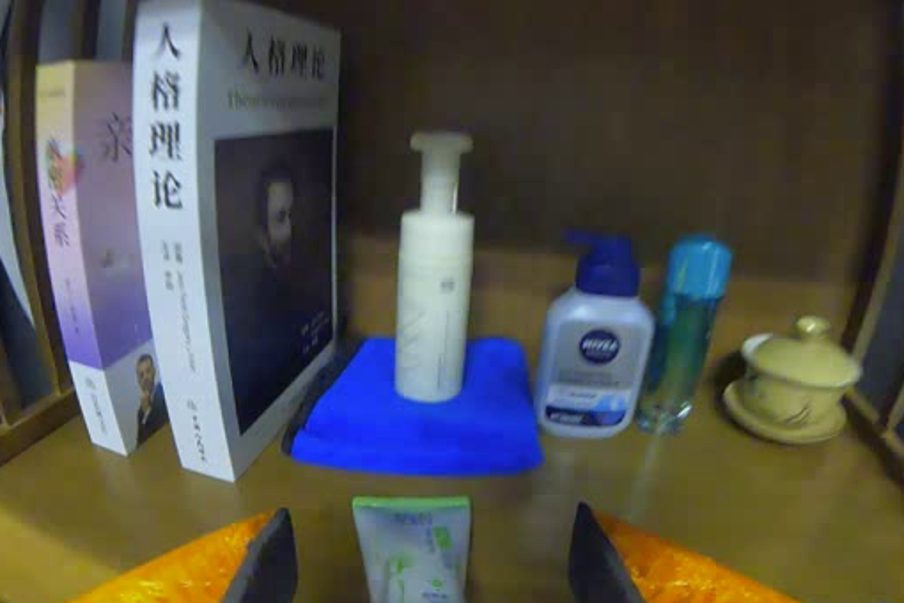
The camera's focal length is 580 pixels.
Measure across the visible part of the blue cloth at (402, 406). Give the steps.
Actual size ≈ 12.5 cm
Endpoints: (314, 406), (530, 406)
Apparent size = 530 − 314 = 216 px
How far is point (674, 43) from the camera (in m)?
0.349
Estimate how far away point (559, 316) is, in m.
0.311
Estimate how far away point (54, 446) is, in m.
0.280
